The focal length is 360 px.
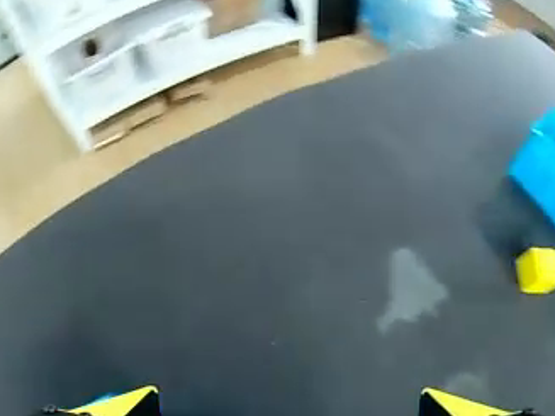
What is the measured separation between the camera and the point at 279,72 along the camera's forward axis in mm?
1596

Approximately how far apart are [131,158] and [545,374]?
1459 millimetres

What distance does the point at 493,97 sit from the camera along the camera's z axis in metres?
0.40

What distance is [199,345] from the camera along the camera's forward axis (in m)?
0.25

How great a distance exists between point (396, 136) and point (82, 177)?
1.36 m

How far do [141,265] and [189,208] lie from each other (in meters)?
0.07

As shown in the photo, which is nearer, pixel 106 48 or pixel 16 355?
pixel 16 355

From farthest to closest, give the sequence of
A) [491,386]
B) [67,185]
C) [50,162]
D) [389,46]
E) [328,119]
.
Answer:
[389,46] > [50,162] > [67,185] > [328,119] > [491,386]

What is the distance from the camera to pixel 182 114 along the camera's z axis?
1481mm

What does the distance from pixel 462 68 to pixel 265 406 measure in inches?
19.16

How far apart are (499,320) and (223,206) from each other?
264 mm

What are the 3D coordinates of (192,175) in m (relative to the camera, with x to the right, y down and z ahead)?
(-0.083, -0.033, 0.344)

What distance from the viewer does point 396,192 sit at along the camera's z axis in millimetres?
321

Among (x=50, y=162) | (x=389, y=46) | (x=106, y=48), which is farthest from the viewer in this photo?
(x=389, y=46)

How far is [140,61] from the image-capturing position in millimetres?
1363

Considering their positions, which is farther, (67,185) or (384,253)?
(67,185)

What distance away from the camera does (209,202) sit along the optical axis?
0.33 metres

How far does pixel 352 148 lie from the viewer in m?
0.35

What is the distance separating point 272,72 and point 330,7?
0.46 meters

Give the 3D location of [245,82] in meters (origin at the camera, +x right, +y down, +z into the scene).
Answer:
(-0.148, -0.580, 1.569)

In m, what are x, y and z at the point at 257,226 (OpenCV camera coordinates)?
(-0.018, 0.016, 0.309)

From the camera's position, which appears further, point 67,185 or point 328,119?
point 67,185

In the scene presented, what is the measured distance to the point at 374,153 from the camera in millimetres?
348
